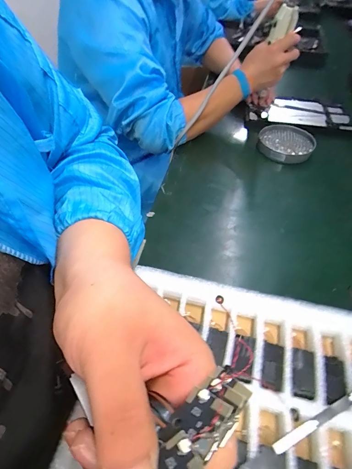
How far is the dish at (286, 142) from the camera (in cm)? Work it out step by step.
Opposite edges: (257, 137), (315, 148)
Physical span ~ 12.7 cm
Apparent span = sqrt((315 - 257)**2 + (148 - 137)**2) = 59 px
Focal length ~ 290 px
Distance from the camera = focal length * physical span / apparent span = 290 * 12.7 / 59 = 62.4 cm
